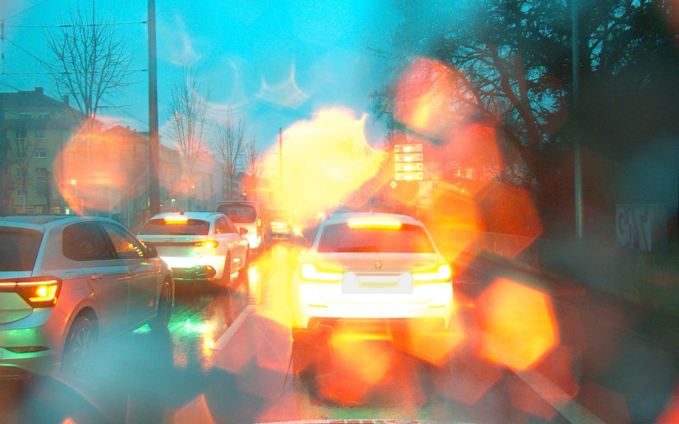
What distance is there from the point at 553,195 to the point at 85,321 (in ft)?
46.6

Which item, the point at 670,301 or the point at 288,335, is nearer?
the point at 288,335

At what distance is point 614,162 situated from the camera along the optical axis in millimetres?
14095

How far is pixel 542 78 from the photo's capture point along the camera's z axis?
564 inches

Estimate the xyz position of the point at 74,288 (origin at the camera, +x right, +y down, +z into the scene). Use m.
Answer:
(-2.19, 0.62, 4.62)

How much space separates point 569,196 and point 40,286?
43.1ft

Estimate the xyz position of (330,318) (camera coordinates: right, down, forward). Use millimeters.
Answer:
(-146, 1067, 5822)

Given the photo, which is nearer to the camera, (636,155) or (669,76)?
(669,76)

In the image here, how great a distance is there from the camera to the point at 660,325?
8.00 m

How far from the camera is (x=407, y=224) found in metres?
5.95

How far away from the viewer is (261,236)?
1854 centimetres

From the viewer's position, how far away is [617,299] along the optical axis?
9376mm

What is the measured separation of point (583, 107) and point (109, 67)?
39.4 feet

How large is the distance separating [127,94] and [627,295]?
1193cm

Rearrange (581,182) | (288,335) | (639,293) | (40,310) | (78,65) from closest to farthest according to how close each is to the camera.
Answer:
(40,310) → (288,335) → (639,293) → (581,182) → (78,65)

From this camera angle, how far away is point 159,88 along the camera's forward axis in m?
19.0

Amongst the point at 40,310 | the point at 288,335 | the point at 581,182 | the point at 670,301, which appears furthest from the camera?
the point at 581,182

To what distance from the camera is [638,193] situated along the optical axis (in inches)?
518

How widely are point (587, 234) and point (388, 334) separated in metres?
10.2

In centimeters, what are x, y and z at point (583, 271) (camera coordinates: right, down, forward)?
(448, 112, 1071)

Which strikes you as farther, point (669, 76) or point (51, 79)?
point (51, 79)

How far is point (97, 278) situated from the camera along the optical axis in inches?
201

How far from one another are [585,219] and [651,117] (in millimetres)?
3754
